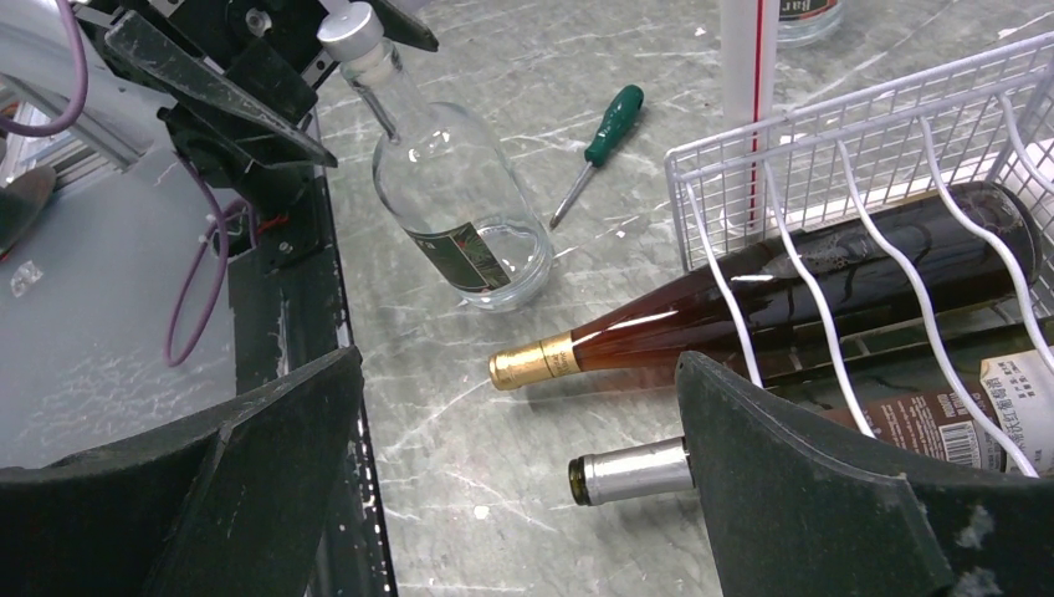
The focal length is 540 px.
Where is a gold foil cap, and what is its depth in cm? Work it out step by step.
Pixel: (540, 361)
Edges: (489, 373), (572, 351)
Apparent size = √((572 − 489)² + (373 − 351)²) = 86 px
True size ≈ 6.0 cm
Depth = focal length × true size / apparent size = 540 × 6.0 / 86 = 37.7 cm
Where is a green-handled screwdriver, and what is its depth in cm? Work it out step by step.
Pixel: (627, 102)
Edges: (572, 205), (636, 86)
Apparent size = √((636 − 572)² + (205 − 86)²) = 135 px
True size ≈ 12.9 cm
Depth = focal length × true size / apparent size = 540 × 12.9 / 135 = 51.6 cm
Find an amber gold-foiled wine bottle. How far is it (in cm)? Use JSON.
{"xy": [675, 320], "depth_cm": 33.9}
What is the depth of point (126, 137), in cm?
75.9
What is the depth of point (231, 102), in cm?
29.0
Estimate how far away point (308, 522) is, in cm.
11.7
